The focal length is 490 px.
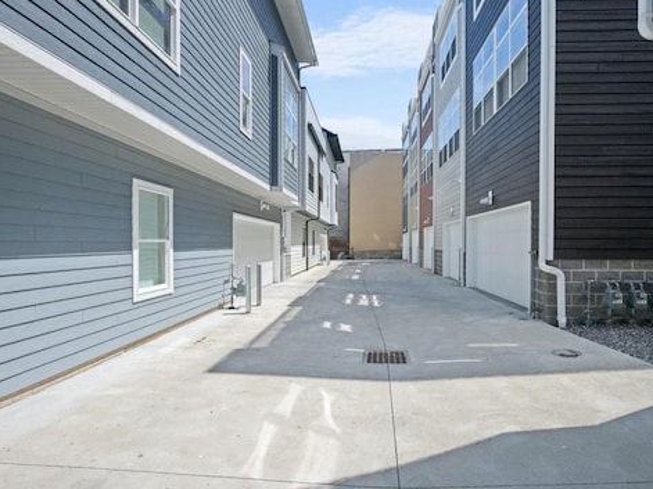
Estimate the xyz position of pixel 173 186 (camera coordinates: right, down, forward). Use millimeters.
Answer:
(-2244, -867, 7289)

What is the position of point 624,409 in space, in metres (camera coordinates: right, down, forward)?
(2.35, 1.30, 3.73)

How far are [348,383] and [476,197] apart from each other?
8.65m

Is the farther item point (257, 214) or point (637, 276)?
point (257, 214)

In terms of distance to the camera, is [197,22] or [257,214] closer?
[197,22]

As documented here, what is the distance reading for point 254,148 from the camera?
32.4 ft

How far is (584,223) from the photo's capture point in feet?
23.7

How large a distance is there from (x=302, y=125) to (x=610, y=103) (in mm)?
9388

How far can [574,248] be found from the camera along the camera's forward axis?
7227mm

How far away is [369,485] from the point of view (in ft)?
8.93

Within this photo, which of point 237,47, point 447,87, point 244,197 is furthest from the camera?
point 447,87

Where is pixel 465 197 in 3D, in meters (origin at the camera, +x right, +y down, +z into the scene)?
(3.86, -1.32, 13.26)

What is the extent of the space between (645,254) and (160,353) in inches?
274

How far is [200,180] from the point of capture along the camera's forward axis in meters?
8.48

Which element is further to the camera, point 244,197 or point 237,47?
point 244,197

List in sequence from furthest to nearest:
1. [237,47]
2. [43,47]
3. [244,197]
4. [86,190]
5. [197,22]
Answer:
1. [244,197]
2. [237,47]
3. [197,22]
4. [86,190]
5. [43,47]

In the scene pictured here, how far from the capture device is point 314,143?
64.2 ft

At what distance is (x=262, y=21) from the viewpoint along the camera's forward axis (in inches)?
423

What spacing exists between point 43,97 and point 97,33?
2.41 feet

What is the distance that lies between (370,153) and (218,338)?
34738 millimetres

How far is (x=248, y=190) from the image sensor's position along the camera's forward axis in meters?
11.1

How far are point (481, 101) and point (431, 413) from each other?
9.74m

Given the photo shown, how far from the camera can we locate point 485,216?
11.6 metres
